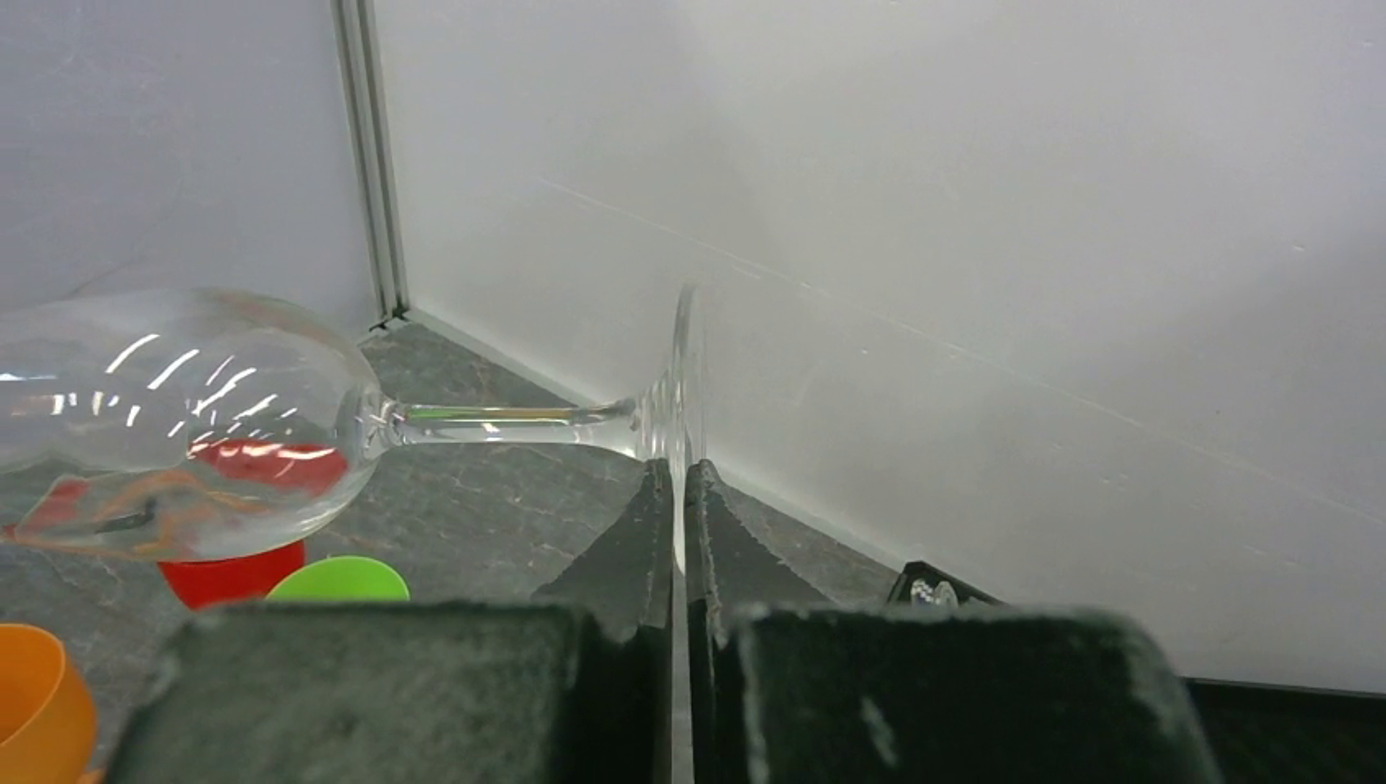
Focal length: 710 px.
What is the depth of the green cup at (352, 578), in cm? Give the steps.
Actual span ≈ 6.6 cm
Opposite edges: (285, 578), (402, 578)
Span in pixels = 402 − 285 = 117 px
Depth = focal length × actual span / span in pixels = 710 × 6.6 / 117 = 40.1 cm
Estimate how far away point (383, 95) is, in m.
0.781
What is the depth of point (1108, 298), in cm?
51.4
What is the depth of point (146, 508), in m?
0.151
